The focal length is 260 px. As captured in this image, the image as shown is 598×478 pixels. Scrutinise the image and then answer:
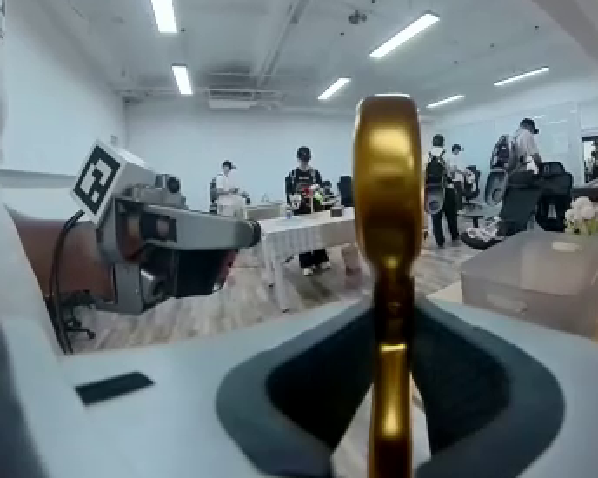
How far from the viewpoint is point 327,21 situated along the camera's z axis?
3.067 m

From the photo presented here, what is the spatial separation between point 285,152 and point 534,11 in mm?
5511

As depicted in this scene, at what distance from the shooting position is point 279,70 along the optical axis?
15.621ft

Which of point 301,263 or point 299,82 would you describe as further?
point 299,82

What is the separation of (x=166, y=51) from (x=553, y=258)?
5069 mm

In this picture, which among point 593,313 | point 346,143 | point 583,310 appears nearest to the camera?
point 583,310

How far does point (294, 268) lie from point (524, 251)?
10.458 feet

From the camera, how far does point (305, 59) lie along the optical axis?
14.138 feet

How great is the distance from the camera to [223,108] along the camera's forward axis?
17.185 feet

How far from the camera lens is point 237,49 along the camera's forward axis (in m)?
3.681

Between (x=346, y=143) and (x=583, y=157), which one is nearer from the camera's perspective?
(x=583, y=157)

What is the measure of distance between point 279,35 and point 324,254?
3.209 metres

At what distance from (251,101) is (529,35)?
571.9 centimetres

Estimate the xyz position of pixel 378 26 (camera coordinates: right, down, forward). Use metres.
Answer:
(1.008, -3.266, 3.094)

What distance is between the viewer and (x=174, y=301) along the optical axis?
10.062 ft

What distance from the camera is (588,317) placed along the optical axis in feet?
0.963

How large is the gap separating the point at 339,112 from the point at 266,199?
264.2cm

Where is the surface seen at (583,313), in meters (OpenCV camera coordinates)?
(0.417, 0.155, 0.259)

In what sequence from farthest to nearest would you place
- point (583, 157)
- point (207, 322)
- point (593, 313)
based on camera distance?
point (583, 157) → point (207, 322) → point (593, 313)

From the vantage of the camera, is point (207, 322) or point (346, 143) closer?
point (207, 322)

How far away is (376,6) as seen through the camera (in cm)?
260.0

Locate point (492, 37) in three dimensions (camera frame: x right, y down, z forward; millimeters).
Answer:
(3240, -3554, 2843)

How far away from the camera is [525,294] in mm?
316
